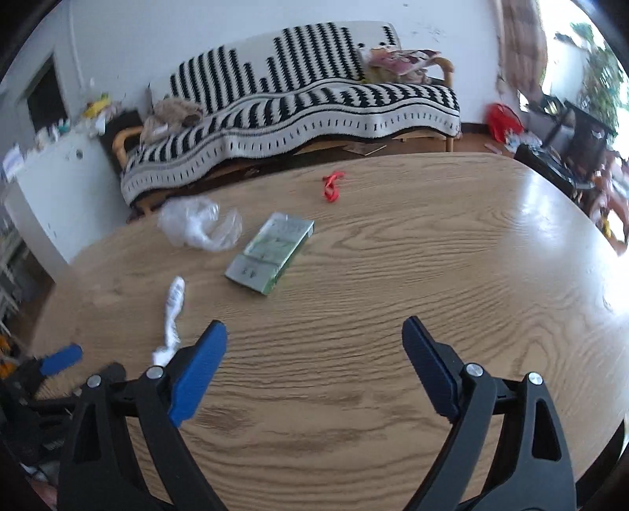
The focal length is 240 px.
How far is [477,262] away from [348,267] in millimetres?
137

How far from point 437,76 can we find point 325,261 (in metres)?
1.323

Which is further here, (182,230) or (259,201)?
(259,201)

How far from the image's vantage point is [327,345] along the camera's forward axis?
183 millimetres

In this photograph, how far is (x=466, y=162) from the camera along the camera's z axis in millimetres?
355

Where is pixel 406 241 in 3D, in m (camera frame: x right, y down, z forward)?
(0.098, -0.017, 0.246)

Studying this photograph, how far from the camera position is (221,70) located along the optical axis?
1039 mm

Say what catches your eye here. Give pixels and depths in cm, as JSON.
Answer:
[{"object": "flat green box", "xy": [271, 250], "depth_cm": 25.2}, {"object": "small red scrap", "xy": [332, 186], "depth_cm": 32.1}]

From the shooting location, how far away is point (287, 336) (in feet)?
0.637

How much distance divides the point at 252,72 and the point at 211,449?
156.9 centimetres

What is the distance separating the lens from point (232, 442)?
0.440ft

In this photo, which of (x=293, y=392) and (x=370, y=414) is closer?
(x=370, y=414)

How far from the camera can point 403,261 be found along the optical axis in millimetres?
229

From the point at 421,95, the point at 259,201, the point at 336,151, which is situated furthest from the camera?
the point at 336,151

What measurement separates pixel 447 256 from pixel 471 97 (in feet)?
6.988

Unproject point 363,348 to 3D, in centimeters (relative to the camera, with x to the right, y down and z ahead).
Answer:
(3.8, 7.0, 17.6)

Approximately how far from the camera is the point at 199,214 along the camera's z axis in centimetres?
29.2

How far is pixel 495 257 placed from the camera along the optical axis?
0.206 metres
